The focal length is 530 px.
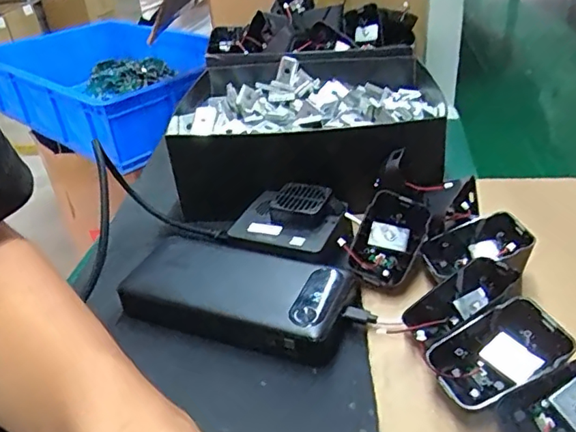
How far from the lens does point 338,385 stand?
315mm

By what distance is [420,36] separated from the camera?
67.9 centimetres

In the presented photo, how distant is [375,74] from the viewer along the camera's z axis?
615 mm

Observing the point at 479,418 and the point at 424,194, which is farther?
the point at 424,194

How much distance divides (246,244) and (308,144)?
0.387 feet

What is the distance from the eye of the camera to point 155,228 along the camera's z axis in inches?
18.55

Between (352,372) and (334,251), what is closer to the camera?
(352,372)

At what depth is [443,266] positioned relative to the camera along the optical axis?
1.260ft

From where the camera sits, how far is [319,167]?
47.4 cm

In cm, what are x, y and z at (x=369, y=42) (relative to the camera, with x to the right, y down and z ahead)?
(10.1, -21.5, 66.2)

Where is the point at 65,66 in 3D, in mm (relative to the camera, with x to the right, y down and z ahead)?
(-647, -435, 1555)

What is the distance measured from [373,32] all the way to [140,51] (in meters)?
1.027

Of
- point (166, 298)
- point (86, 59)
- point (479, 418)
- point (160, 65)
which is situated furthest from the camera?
point (86, 59)

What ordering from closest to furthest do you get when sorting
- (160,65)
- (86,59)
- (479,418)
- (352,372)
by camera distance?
(479,418), (352,372), (160,65), (86,59)

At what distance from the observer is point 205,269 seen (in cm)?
39.1

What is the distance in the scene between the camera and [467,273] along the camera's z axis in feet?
1.147

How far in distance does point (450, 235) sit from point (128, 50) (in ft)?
4.514

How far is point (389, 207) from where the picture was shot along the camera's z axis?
411mm

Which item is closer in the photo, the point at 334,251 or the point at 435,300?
the point at 435,300

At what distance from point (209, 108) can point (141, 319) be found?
208 mm

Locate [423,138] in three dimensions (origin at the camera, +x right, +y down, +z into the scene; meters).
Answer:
(0.107, -0.061, 0.420)

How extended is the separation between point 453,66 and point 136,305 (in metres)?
0.526

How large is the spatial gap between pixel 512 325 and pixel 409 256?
0.319 feet
